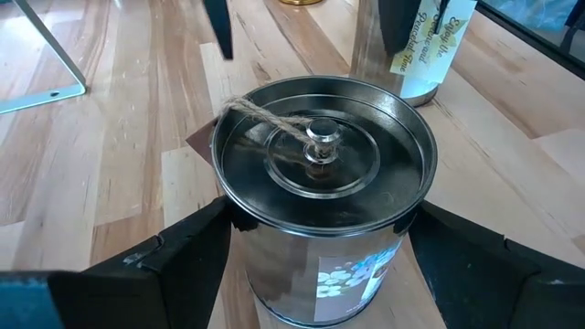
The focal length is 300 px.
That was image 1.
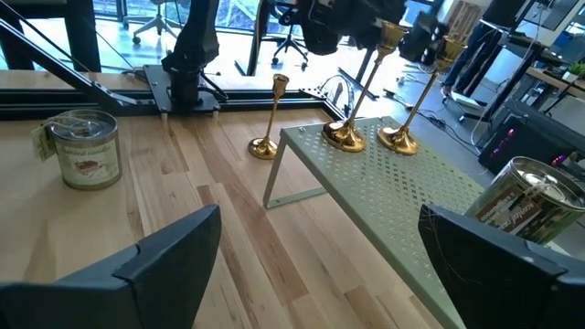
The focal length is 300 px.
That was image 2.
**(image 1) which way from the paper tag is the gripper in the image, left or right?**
left

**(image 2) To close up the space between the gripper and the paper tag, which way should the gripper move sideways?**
left

